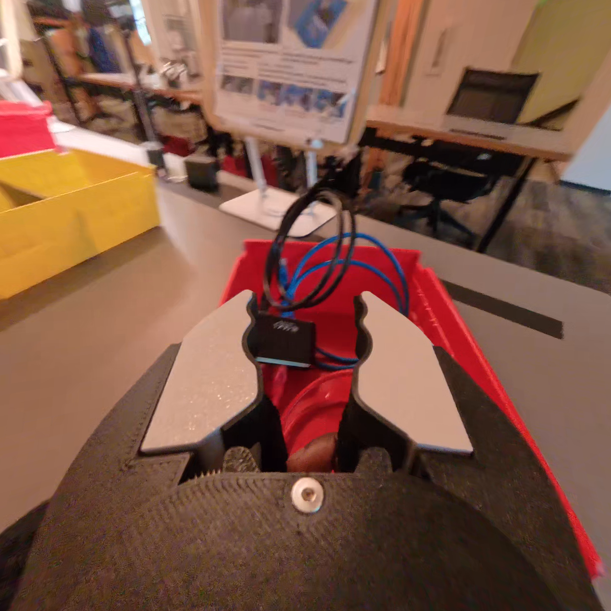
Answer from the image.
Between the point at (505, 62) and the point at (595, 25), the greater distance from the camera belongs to the point at (505, 62).
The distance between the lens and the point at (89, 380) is 0.3 m.
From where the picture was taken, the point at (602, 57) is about 3.7 m away.
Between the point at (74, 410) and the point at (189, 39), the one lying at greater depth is the point at (189, 39).
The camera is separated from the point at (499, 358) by 0.3 m.
